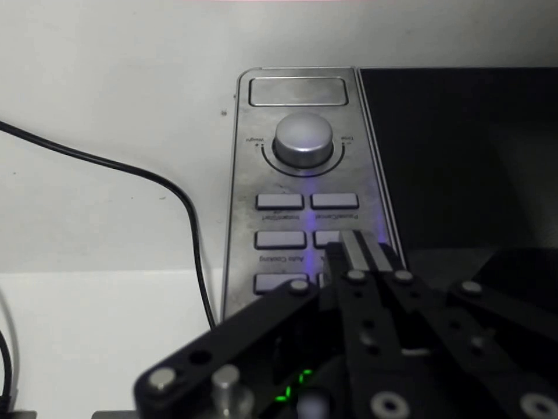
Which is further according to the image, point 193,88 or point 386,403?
point 193,88

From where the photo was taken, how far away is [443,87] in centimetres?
25.0

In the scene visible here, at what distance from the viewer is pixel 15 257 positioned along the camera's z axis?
0.479 metres

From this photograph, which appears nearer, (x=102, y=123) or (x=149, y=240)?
(x=102, y=123)

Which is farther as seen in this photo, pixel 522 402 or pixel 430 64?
pixel 430 64

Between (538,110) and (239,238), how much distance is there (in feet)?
0.644

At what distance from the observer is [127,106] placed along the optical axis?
300mm

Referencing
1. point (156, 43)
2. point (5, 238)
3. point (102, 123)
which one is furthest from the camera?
point (5, 238)

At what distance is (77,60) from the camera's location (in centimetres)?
27.0

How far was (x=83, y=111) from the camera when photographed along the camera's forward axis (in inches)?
11.95

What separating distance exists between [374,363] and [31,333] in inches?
20.09

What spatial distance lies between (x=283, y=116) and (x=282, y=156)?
0.114 feet

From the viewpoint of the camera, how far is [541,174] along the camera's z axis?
0.210m

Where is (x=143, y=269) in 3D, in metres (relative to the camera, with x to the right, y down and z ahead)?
(-0.173, 0.077, 0.507)

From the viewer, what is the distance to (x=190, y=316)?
480 mm

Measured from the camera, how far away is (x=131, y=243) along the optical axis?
0.456 metres

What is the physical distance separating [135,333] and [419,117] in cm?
39.8

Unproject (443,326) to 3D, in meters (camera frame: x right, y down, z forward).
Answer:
(0.039, 0.028, 0.096)

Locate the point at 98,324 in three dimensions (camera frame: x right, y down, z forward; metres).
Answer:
(-0.215, 0.137, 0.475)

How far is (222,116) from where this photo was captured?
311mm

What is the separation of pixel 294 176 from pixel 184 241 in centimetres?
28.2

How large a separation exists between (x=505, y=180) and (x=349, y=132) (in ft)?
0.279

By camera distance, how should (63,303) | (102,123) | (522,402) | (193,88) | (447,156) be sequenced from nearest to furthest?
(522,402), (447,156), (193,88), (102,123), (63,303)
